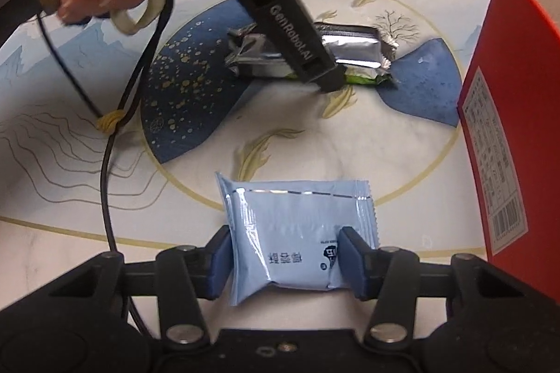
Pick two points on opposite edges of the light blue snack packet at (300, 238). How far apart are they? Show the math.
True size ≈ 4.6 cm
Opposite edges: (295, 180), (306, 289)
Apparent size = √((306 - 295)² + (289 - 180)²) = 110 px
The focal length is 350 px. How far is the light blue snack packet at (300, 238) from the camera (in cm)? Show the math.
Distance = focal length × true size / apparent size = 350 × 4.6 / 110 = 14.6 cm
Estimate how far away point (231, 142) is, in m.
0.216
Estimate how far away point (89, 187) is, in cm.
20.7
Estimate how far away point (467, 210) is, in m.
0.175
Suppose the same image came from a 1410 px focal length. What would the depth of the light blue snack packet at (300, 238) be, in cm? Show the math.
Distance = focal length × true size / apparent size = 1410 × 4.6 / 110 = 59.0 cm
